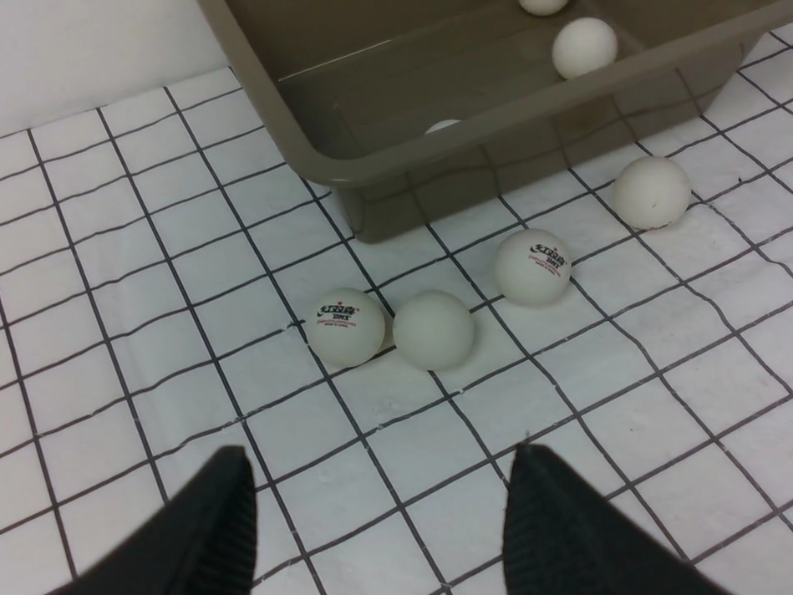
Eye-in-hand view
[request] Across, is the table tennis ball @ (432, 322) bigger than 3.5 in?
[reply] no
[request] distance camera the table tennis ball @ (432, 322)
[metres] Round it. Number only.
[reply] 0.36
